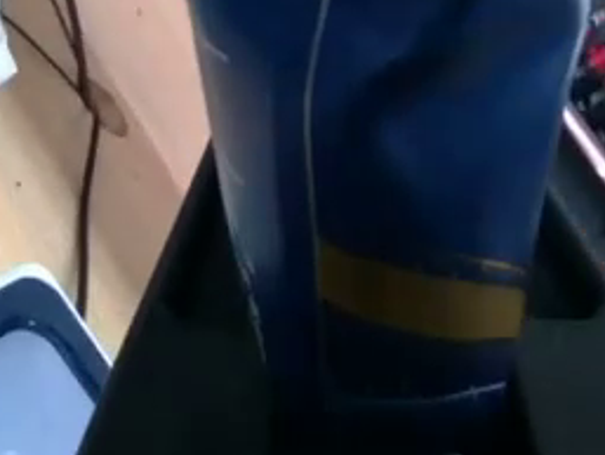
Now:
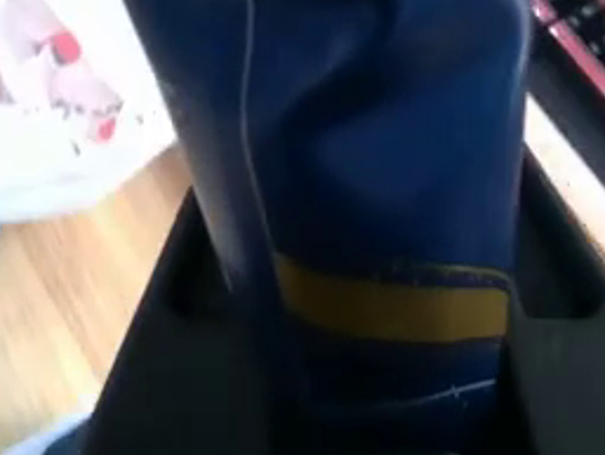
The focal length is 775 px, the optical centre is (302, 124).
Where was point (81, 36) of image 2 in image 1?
out of view
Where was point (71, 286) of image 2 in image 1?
out of view
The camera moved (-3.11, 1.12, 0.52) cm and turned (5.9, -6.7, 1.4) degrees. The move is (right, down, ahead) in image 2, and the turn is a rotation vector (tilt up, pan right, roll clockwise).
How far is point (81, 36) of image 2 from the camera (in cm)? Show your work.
Same point in image 1: out of view, so can't triangulate
Depth by eye ≈ 33.5 cm
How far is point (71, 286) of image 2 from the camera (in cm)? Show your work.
Same point in image 1: out of view, so can't triangulate
Depth by eye ≈ 29.6 cm
